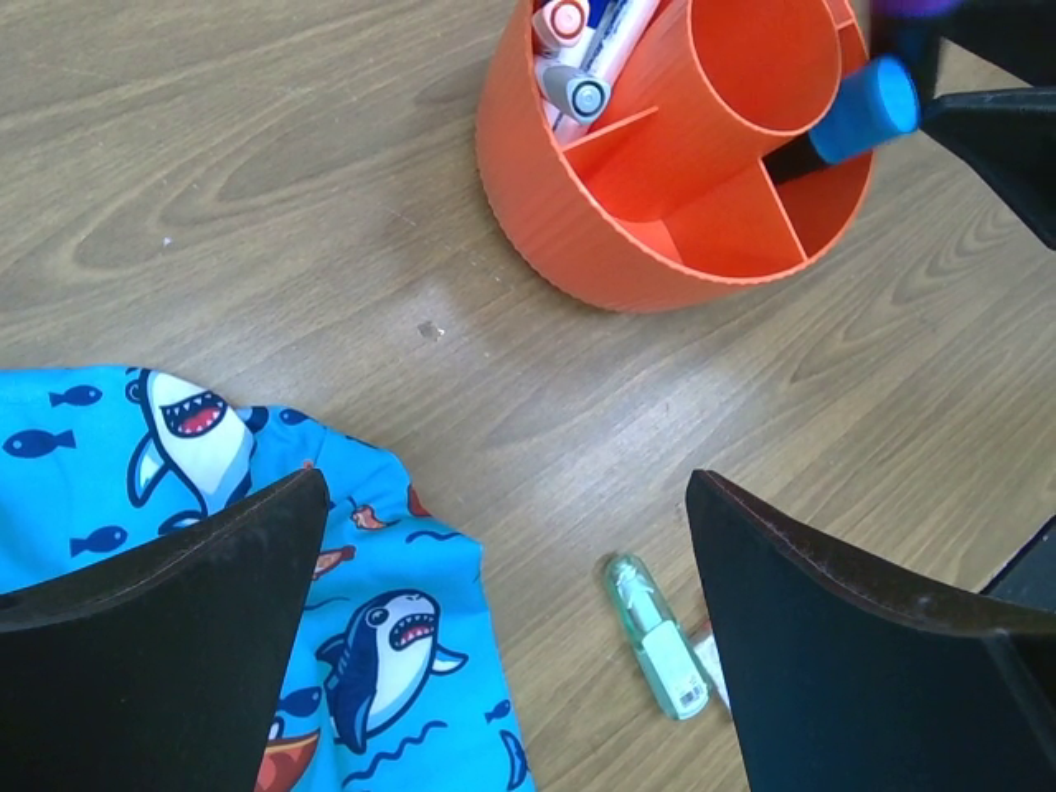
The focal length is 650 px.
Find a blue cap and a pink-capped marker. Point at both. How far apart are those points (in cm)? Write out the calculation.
Blue cap: at (875, 108), depth ≈ 21.4 cm
Pink-capped marker: at (555, 32), depth ≈ 17.2 cm
Difference across the image ≈ 10.8 cm
Depth difference = 21.4 - 17.2 = 4.2 cm
Straight-line distance = √(difference across the image² + depth difference²) = √(10.8² + 4.2²) = 11.6 cm
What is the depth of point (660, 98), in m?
0.216
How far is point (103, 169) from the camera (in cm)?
24.6
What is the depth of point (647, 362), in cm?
32.3
